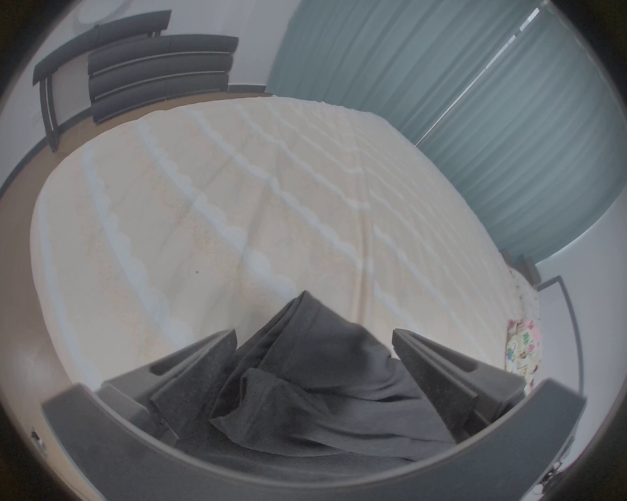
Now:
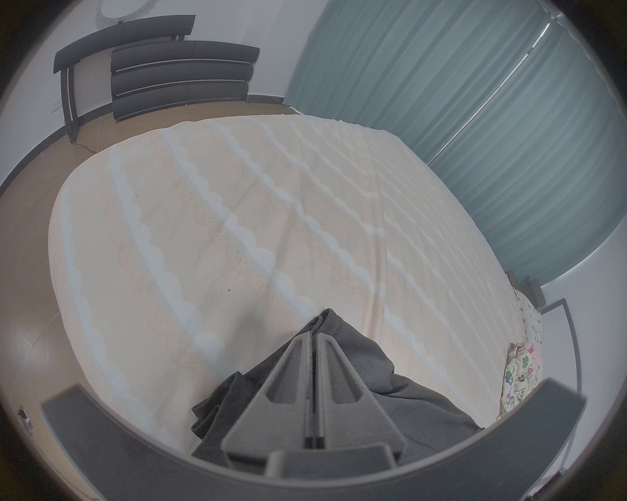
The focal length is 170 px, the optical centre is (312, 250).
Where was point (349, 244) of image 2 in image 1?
[331, 218]
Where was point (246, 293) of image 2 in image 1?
[216, 274]
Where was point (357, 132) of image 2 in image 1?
[339, 113]
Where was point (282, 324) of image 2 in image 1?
[257, 306]
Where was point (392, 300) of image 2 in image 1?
[383, 276]
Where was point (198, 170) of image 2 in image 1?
[168, 154]
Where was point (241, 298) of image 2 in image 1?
[210, 279]
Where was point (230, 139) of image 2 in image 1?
[202, 122]
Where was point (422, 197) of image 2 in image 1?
[410, 175]
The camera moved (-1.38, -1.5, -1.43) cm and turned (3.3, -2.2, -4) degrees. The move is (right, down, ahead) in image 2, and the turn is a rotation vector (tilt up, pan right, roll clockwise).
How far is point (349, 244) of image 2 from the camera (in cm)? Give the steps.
In image 1: (331, 218)
Lens distortion: small
Corrected for the turn = (331, 218) rotated by (-3.3, 2.2, 4) degrees = (339, 230)
Shift in y = 230 - 244 = -14 px
Pixels from centre = 230 - 250 = -20 px
Depth = (focal length * move down - pixels from centre * move ahead) / shift = (170 * (-1.5) - (-20) * (-1.43)) / (-14) = (-255 - 28.6) / (-14) = -283.6 / (-14) = 20.3 cm
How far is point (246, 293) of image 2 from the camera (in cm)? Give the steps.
In image 1: (216, 274)
Lens distortion: too large to triangulate
Estimated depth ≈ 12.8 cm
